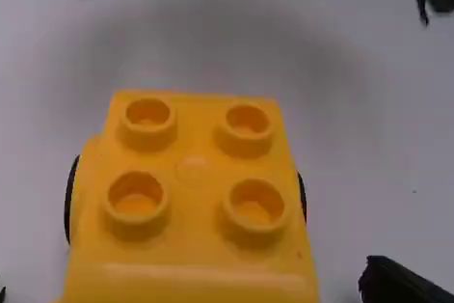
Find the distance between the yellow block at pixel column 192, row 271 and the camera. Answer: 0.063 m
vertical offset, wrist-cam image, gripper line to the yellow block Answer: 0.026 m up
